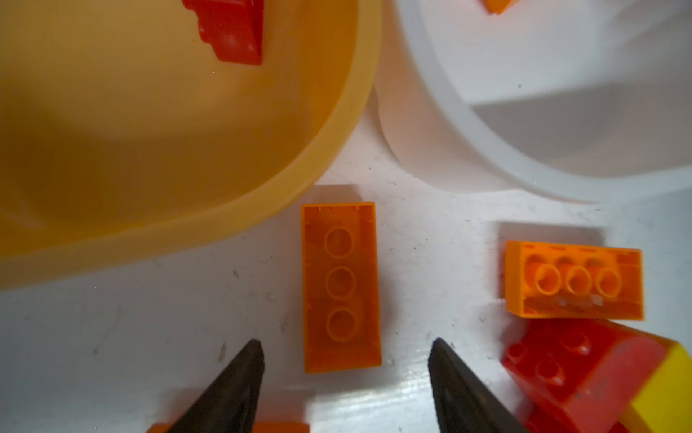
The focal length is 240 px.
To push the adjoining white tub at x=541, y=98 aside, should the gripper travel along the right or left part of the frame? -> right
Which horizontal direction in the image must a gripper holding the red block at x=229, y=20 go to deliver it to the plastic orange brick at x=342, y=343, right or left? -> right
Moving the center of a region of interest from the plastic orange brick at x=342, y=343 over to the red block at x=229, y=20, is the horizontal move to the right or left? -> left
